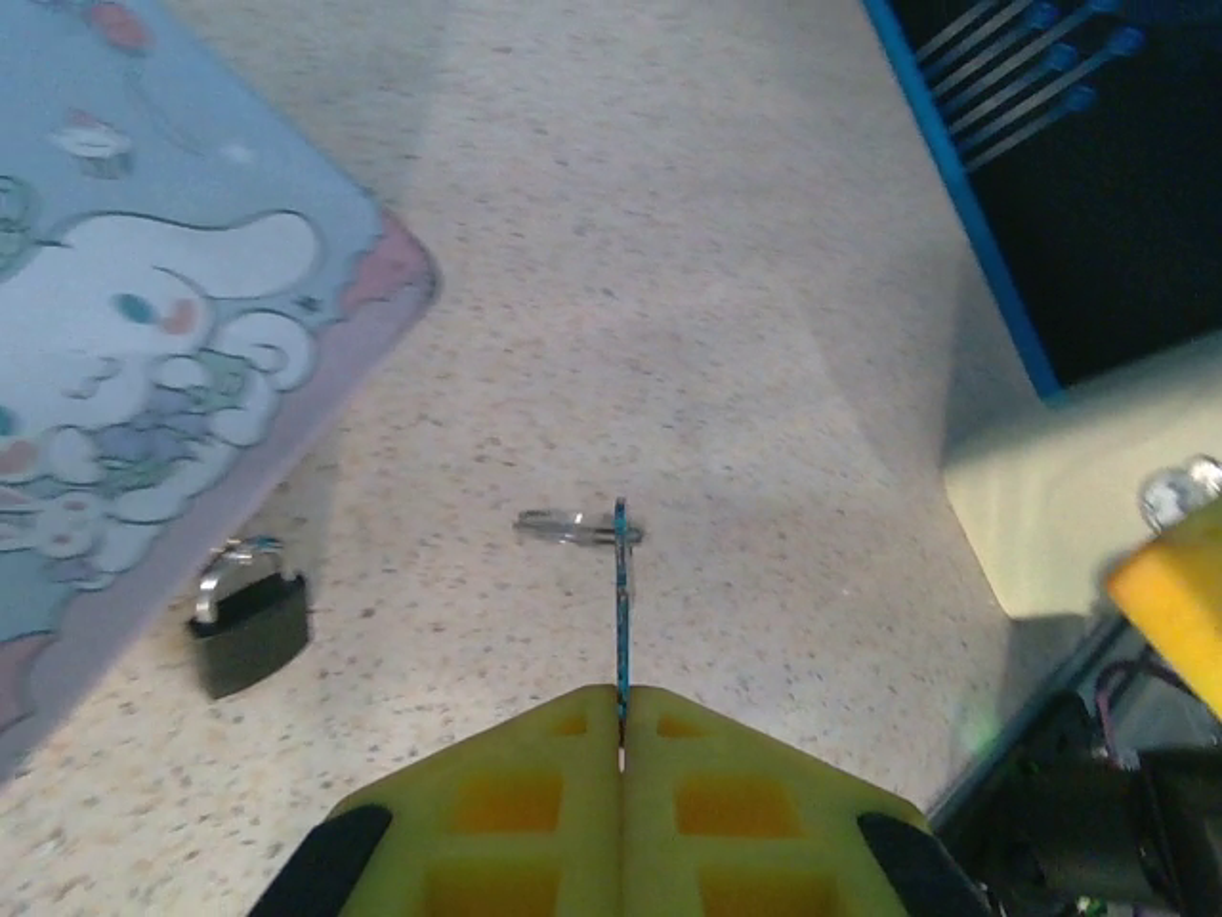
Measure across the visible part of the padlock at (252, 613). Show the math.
Actual size ≈ 3.1 cm
Edge pixels: (188, 629), (308, 600)
Size in pixels = √((308 - 188)² + (629 - 600)²) = 123 px
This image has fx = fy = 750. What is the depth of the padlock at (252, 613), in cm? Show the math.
Distance = focal length × actual size / size in pixels = 750 × 3.1 / 123 = 18.9 cm
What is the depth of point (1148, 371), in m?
0.390
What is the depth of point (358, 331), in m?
0.187
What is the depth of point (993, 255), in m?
0.618
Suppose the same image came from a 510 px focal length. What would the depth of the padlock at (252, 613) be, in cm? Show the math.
Distance = focal length × actual size / size in pixels = 510 × 3.1 / 123 = 12.9 cm
